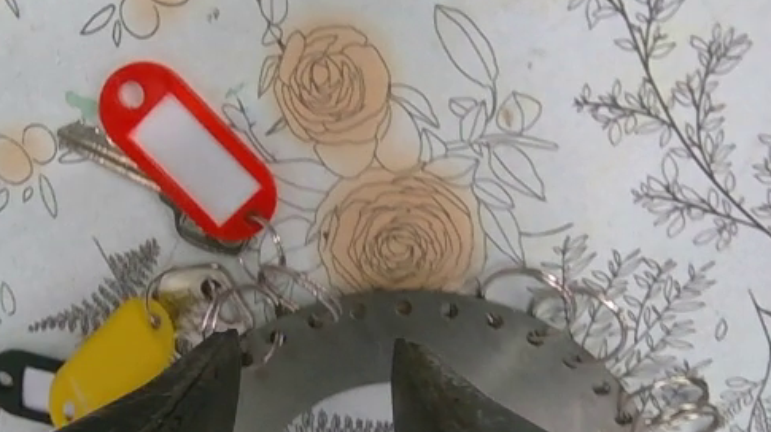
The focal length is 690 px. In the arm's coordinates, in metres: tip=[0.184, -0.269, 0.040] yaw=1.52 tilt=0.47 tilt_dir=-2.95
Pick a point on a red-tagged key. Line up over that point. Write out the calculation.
Red-tagged key: at (159, 121)
Spot straight below the gripper: (324, 299)
Gap right in the picture: about -0.038 m
Gap up in the picture: about 0.045 m
Picture right, in the arm's axes = (cos(yaw), sin(yaw)) = (cos(1.52), sin(1.52)) = (0.051, 0.999)
Picture up, in the arm's axes = (-sin(yaw), cos(yaw)) = (-0.999, 0.051)
Move = gap right * picture right + gap up * picture up = -0.038 * (0.051, 0.999) + 0.045 * (-0.999, 0.051) = (-0.047, -0.036) m
New position = tip + move = (0.184, -0.269) + (-0.047, -0.036) = (0.137, -0.305) m
Distance to move = sqrt((-0.047)^2 + (-0.036)^2) = 0.059 m
Lined up already (within 0.02 m)? 0.059 >= 0.02, so no
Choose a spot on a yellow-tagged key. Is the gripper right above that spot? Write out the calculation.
Yellow-tagged key: at (126, 351)
Spot straight below the gripper: (324, 299)
Gap right in the picture: about -0.050 m
Gap up in the picture: about -0.014 m
Picture right, in the arm's axes = (cos(yaw), sin(yaw)) = (cos(1.52), sin(1.52)) = (0.051, 0.999)
Picture up, in the arm's axes = (-sin(yaw), cos(yaw)) = (-0.999, 0.051)
Move = gap right * picture right + gap up * picture up = -0.050 * (0.051, 0.999) + (-0.014) * (-0.999, 0.051) = (0.011, -0.051) m
New position = tip + move = (0.184, -0.269) + (0.011, -0.051) = (0.195, -0.320) m
Distance to move = sqrt(0.011^2 + (-0.051)^2) = 0.052 m
Lined up (within 0.02 m)? 0.052 >= 0.02, so no
